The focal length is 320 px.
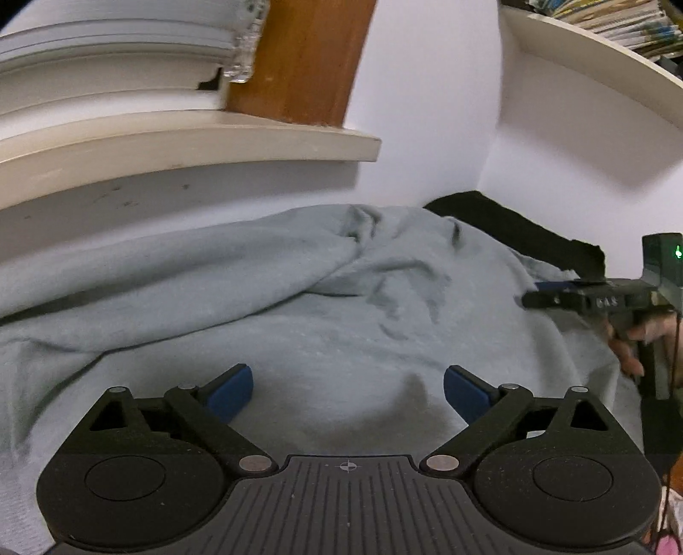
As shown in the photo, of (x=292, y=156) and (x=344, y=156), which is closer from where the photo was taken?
(x=292, y=156)

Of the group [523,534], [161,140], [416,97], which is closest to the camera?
[523,534]

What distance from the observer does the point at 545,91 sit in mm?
552

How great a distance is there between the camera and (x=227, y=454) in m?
0.06

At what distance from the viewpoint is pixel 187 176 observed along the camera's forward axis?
215 millimetres

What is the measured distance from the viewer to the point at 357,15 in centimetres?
21.5

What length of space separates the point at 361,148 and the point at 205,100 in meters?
0.17

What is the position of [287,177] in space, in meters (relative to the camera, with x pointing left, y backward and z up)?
(0.059, -0.296, 0.110)

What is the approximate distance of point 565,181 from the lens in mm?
611

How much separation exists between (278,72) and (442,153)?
383mm

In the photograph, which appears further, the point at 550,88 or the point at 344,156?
the point at 550,88

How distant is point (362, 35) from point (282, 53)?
0.08 meters

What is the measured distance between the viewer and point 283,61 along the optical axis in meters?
0.22

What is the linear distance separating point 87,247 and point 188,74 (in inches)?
7.54

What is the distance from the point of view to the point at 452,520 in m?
0.04

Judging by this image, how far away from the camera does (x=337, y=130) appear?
267 mm

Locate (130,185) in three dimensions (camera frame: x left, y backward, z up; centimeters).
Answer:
(15.5, -18.1, 7.5)

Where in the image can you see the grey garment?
(299, 307)
